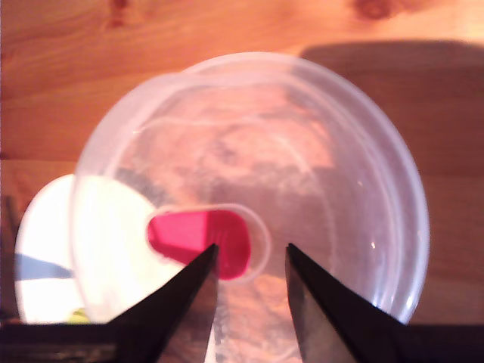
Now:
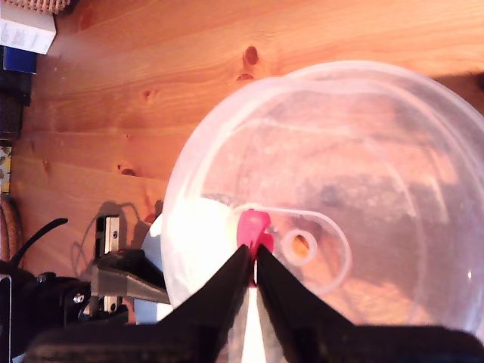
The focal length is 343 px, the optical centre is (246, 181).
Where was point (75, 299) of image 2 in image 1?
out of view
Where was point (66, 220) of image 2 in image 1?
out of view
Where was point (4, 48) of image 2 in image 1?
out of view
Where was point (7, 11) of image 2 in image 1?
out of view
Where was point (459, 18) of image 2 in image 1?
out of view
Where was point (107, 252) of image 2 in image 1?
out of view
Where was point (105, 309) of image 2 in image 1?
out of view
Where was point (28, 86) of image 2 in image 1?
out of view
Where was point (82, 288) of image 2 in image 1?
out of view
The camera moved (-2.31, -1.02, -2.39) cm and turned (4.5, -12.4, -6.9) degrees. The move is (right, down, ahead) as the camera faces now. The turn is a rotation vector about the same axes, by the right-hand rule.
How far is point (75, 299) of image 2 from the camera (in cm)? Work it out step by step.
Same point in image 1: out of view, so can't triangulate
Estimated depth ~ 27.7 cm
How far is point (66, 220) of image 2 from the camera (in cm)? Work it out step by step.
Same point in image 1: out of view, so can't triangulate
Estimated depth ~ 51.2 cm
